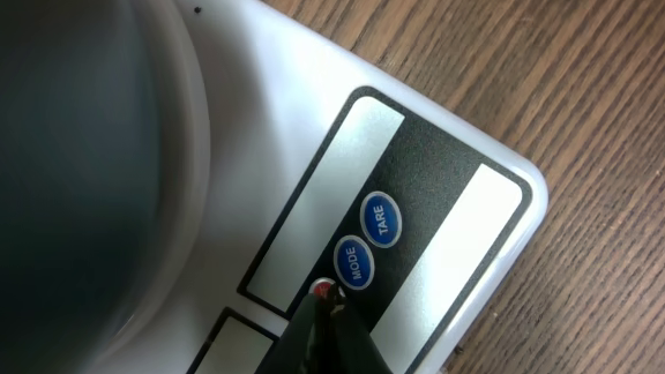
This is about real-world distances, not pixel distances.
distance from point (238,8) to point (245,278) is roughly 0.08 meters
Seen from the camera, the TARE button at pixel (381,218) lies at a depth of 0.10 meters.
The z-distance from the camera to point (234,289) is 0.11 meters.
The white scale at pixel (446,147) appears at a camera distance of 0.10 meters.
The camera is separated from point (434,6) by 0.12 meters.
